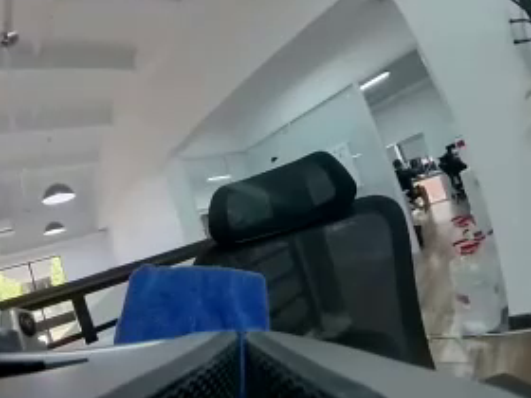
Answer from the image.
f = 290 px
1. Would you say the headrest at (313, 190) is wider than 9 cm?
Yep.
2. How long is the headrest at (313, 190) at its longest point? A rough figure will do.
Roughly 34 cm.
